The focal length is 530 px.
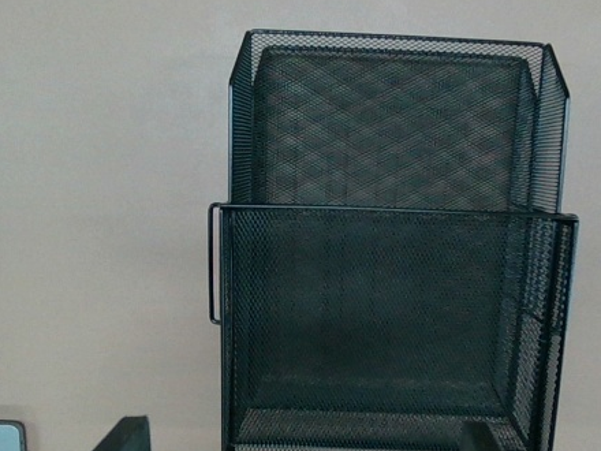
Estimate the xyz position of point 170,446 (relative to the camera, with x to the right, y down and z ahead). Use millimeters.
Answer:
(-136, 231, 558)

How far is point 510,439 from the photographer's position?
417 millimetres

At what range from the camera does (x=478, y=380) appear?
0.515 metres

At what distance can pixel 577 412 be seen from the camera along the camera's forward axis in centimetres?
51.8

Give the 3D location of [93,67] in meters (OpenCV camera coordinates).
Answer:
(-0.193, -0.148, 0.516)

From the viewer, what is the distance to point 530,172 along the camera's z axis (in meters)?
0.437

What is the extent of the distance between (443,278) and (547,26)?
25.4 centimetres

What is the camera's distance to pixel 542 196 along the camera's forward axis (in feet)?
1.327

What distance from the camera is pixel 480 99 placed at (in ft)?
1.589

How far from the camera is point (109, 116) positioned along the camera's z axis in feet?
1.706

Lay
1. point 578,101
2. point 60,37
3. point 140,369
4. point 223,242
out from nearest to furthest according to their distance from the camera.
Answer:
point 223,242 → point 578,101 → point 60,37 → point 140,369

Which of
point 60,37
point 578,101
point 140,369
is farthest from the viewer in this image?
point 140,369

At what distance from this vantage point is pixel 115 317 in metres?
0.546

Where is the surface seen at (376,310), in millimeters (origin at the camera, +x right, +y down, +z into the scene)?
(75, 84, 512)

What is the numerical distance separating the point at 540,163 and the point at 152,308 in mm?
388

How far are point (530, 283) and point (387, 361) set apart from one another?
16.8 centimetres

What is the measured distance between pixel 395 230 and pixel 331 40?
0.608 ft

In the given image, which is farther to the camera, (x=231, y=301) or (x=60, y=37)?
(x=60, y=37)

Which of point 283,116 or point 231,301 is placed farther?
point 283,116

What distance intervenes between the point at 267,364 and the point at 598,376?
339 mm

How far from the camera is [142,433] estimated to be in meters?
0.147

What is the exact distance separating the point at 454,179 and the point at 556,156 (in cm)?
12.4

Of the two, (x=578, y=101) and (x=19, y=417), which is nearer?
(x=578, y=101)
